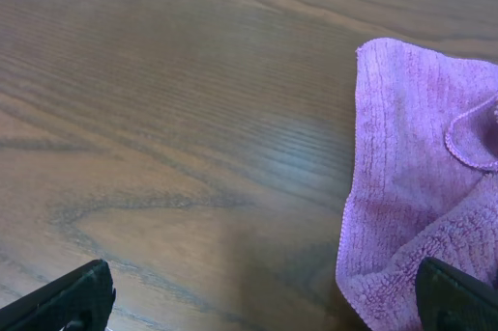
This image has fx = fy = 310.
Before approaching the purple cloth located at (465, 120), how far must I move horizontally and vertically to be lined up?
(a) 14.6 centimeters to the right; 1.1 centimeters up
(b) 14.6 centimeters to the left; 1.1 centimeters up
a
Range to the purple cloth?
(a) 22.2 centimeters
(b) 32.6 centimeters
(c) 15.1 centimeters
a
